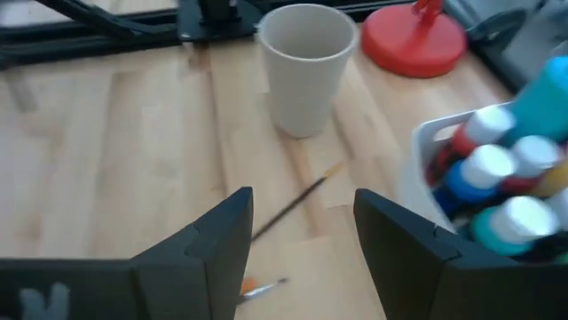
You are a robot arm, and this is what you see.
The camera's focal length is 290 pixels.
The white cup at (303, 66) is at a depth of 0.241m.
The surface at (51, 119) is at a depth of 0.357m.
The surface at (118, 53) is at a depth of 0.426m.
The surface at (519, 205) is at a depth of 0.185m.
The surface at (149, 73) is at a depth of 0.404m.
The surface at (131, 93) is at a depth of 0.382m.
